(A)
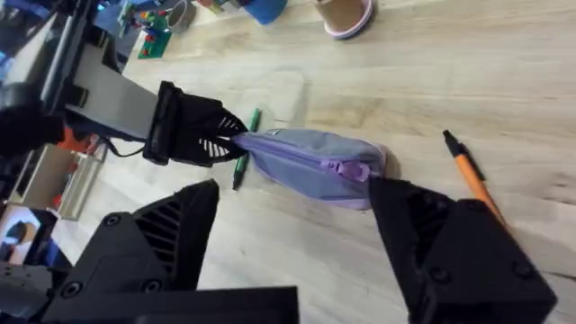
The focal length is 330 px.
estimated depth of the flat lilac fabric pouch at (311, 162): 34.3 cm
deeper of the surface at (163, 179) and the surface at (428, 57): the surface at (163, 179)
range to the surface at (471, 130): 34.5 cm
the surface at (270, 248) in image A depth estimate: 46.2 cm
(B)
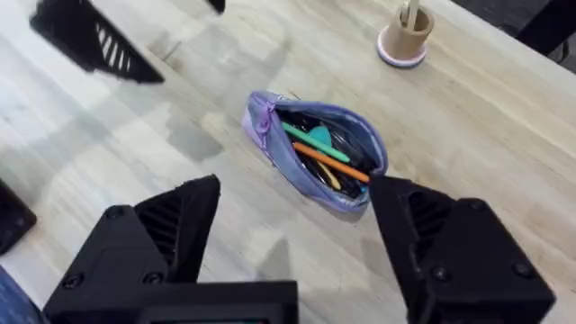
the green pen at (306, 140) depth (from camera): 44.9 cm
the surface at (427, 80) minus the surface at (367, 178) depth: 9.1 cm
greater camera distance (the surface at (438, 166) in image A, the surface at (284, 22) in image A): the surface at (284, 22) in image A
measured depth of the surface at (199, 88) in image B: 52.4 cm
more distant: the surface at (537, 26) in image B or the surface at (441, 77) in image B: the surface at (537, 26) in image B
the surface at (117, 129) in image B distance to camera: 50.5 cm
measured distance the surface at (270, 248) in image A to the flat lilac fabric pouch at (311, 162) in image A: 17.8 cm
